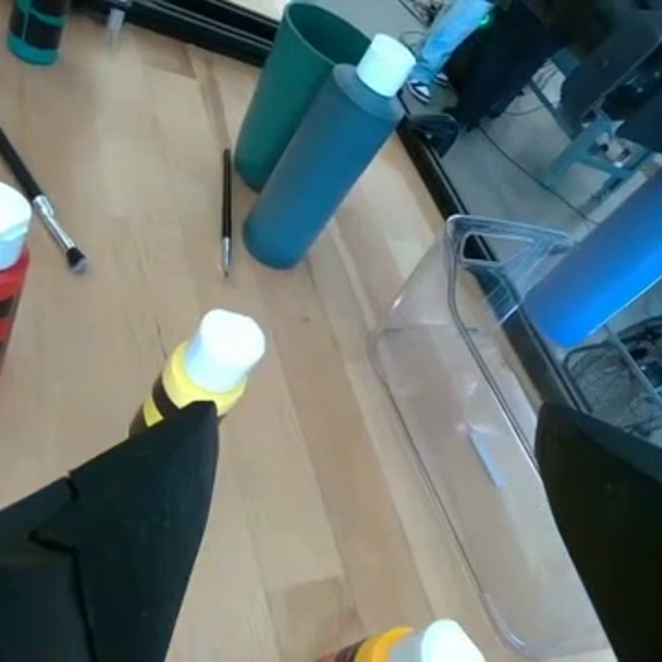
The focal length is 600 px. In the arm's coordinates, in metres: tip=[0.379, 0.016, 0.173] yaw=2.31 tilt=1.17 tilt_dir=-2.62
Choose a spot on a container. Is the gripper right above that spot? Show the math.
Container: pixel (464, 403)
Going straight down, the gripper lands: below the picture
Gap right in the picture: about 0.202 m
Gap up in the picture: about 0.199 m
Picture right, in the arm's axes = (cos(yaw), sin(yaw)) = (cos(2.31), sin(2.31)) = (-0.674, 0.739)
Picture up, in the arm's axes = (-sin(yaw), cos(yaw)) = (-0.739, -0.674)
Move = gap right * picture right + gap up * picture up = 0.202 * (-0.674, 0.739) + 0.199 * (-0.739, -0.674) = (-0.283, 0.015) m
Target = tip + move = (0.379, 0.016) + (-0.283, 0.015) = (0.096, 0.031) m
Length of the move = sqrt((-0.283)^2 + 0.015^2) = 0.283 m
Lined up (within 0.02 m)? 0.283 >= 0.02, so no
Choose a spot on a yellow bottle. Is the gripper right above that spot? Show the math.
Yellow bottle: pixel (214, 359)
Going straight down, the gripper lands: below the picture
Gap right in the picture: about -0.010 m
Gap up in the picture: about 0.086 m
Picture right, in the arm's axes = (cos(yaw), sin(yaw)) = (cos(2.31), sin(2.31)) = (-0.674, 0.739)
Picture up, in the arm's axes = (-sin(yaw), cos(yaw)) = (-0.739, -0.674)
Move = gap right * picture right + gap up * picture up = -0.010 * (-0.674, 0.739) + 0.086 * (-0.739, -0.674) = (-0.057, -0.065) m
Target = tip + move = (0.379, 0.016) + (-0.057, -0.065) = (0.322, -0.049) m
Length of the move = sqrt((-0.057)^2 + (-0.065)^2) = 0.086 m
Lined up (within 0.02 m)? 0.086 >= 0.02, so no
